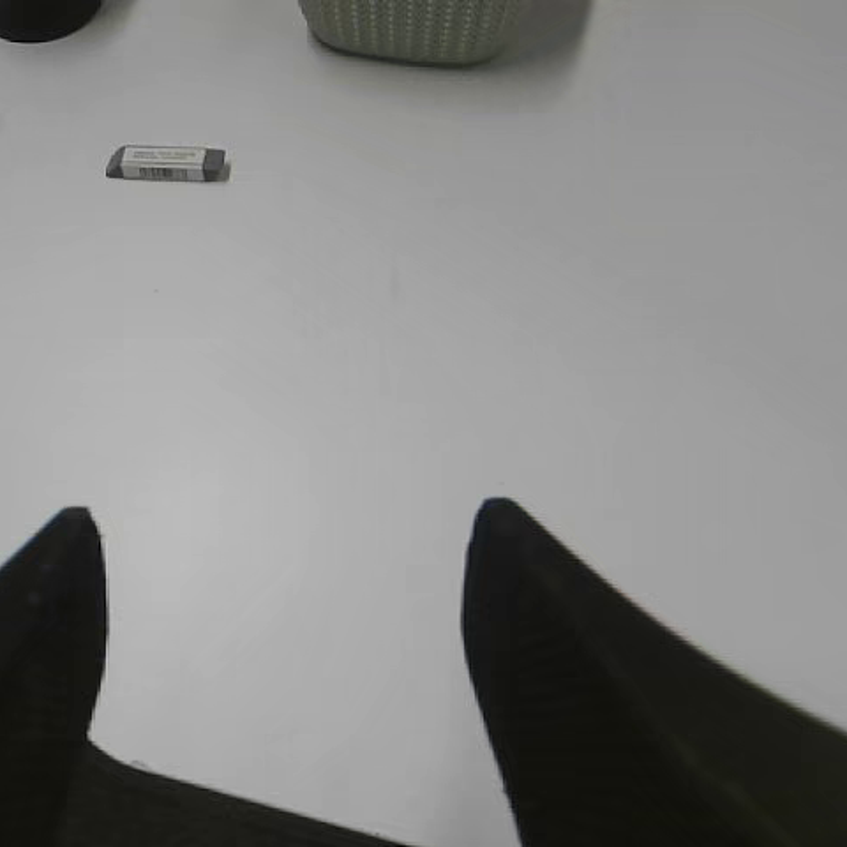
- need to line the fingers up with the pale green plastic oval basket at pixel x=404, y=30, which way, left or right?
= right
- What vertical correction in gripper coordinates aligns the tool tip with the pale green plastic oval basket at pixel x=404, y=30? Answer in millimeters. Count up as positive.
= 56
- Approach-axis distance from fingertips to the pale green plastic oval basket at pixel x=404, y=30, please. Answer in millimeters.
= 409
